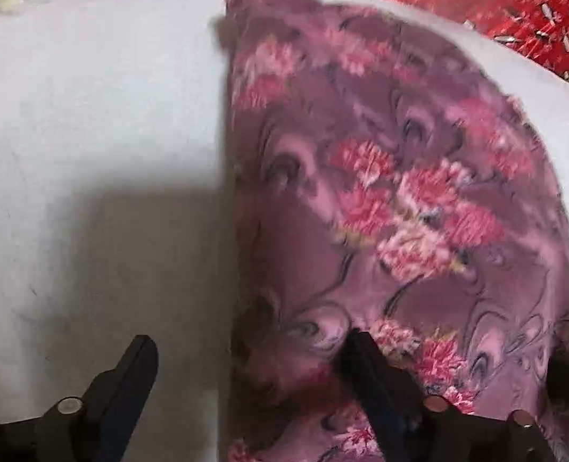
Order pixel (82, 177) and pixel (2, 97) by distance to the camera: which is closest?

pixel (82, 177)

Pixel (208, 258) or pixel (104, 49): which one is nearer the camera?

pixel (208, 258)

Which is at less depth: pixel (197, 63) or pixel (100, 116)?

pixel (100, 116)

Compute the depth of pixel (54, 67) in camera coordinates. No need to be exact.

about 21 centimetres

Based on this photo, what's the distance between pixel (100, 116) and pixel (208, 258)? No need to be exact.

about 13 centimetres

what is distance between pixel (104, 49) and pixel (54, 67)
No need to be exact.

about 5 centimetres

